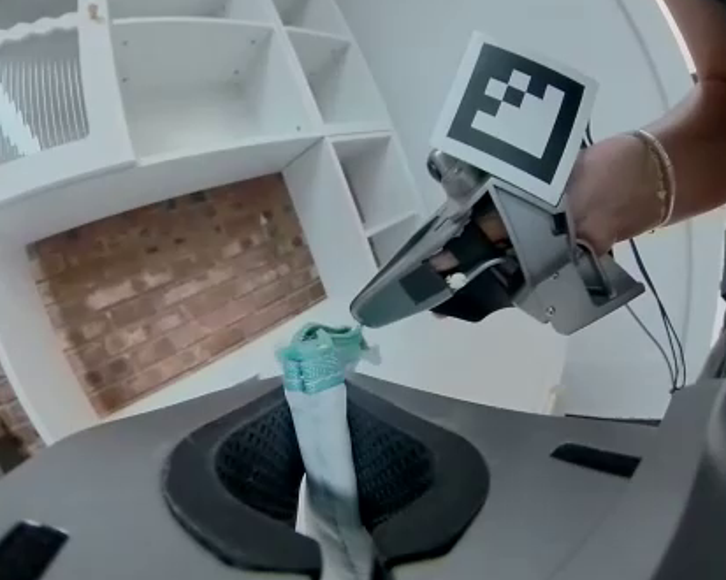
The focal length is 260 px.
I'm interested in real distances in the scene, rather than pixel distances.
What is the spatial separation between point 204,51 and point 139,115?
0.23 metres

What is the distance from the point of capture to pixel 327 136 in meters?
0.55

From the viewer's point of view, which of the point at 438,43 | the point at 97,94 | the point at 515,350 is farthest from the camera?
the point at 438,43

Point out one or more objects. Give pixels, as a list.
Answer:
- zipper pouch (324,471)

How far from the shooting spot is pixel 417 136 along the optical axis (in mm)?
721

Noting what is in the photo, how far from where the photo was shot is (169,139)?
1.578 feet

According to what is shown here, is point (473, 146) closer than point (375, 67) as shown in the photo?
Yes

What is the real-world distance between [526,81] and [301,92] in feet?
1.94

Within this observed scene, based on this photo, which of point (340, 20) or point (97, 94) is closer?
point (97, 94)

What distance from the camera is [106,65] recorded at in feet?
0.68

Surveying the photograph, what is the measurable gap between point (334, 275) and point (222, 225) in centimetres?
35.5

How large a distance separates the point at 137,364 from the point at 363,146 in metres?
0.86

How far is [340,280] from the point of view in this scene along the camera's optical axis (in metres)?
0.75

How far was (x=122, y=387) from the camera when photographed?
1.612 feet

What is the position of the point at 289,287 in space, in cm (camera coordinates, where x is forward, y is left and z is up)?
(83.2, 23.4, 0.5)

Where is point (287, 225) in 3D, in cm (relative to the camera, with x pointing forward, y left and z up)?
(82.2, 24.3, 20.7)

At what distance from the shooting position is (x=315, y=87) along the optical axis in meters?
0.77

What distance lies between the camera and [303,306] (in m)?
0.87
